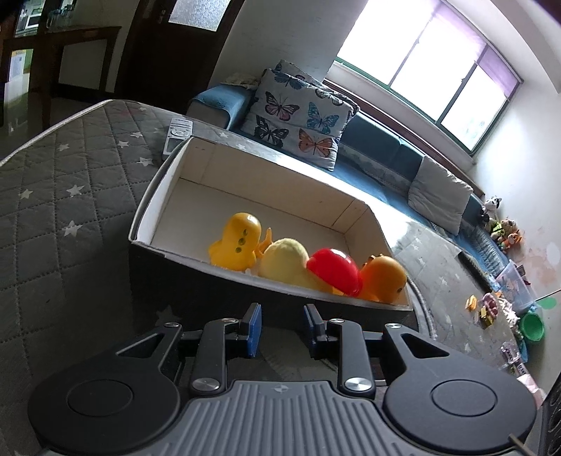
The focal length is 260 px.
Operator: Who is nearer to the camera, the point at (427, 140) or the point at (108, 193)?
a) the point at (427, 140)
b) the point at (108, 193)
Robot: b
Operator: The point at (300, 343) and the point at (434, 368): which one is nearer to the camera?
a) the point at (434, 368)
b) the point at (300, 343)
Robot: a
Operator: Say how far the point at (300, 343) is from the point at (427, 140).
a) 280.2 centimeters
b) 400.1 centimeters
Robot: a
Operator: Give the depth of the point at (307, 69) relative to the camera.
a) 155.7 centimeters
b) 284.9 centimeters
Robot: a
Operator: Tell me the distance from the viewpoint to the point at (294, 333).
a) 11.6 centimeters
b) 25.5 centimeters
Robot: b
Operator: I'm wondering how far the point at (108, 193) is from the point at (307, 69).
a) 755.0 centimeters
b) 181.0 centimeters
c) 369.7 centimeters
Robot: b
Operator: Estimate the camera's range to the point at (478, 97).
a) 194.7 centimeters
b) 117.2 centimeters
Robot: a
